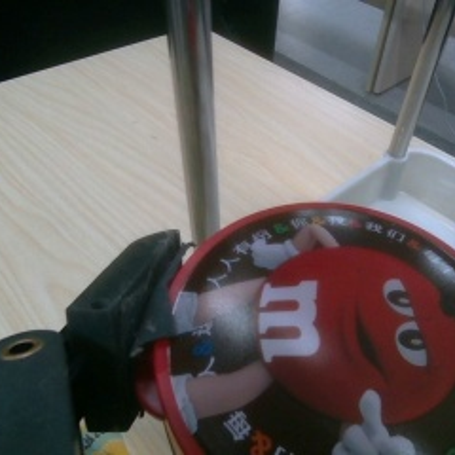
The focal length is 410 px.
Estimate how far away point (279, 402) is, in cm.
6.6
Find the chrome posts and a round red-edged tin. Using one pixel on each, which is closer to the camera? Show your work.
Chrome posts: at (194, 105), depth ≈ 12.4 cm
Round red-edged tin: at (345, 332), depth ≈ 7.5 cm
Comparison: 7.5 < 12.4
Closer: round red-edged tin
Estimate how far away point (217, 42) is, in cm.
53.5
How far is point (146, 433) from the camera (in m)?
0.209
